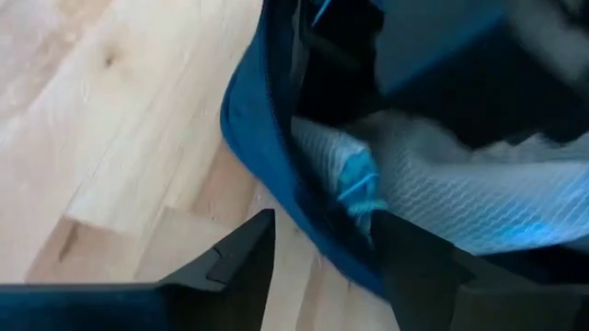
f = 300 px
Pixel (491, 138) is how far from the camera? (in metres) 0.090 metres
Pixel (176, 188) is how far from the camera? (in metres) 0.169 metres
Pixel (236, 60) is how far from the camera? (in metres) 0.208 metres
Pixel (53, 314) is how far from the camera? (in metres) 0.034 metres
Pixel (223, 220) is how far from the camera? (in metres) 0.170 metres
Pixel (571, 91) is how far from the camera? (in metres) 0.071 metres
